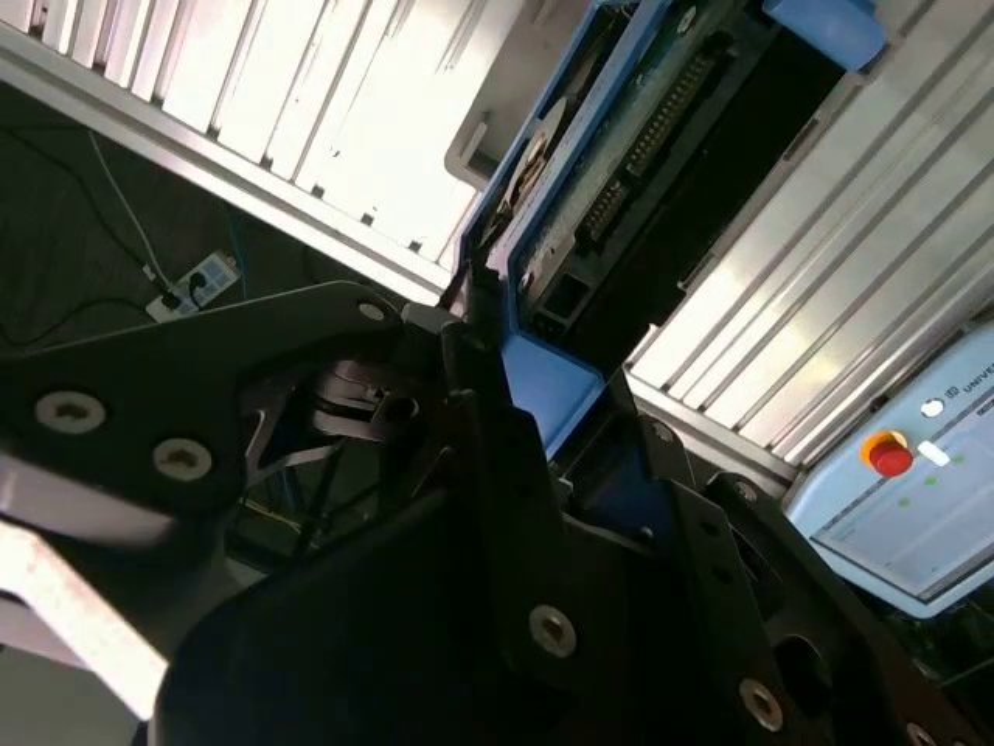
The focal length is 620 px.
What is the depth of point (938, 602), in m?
0.600
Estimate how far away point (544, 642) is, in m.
0.062
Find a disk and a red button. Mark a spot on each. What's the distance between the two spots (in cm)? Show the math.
Disk: pixel (668, 140), depth: about 10.5 cm
Red button: pixel (889, 454), depth: about 49.0 cm
Offset in the image plane: about 30.7 cm
Depth offset = 49.0 - 10.5 = 38.5 cm
Total distance = sqrt(offset in the image plane^2 + depth offset^2) = sqrt(30.7^2 + 38.5^2) = 49.2 cm
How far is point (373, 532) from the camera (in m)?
0.074
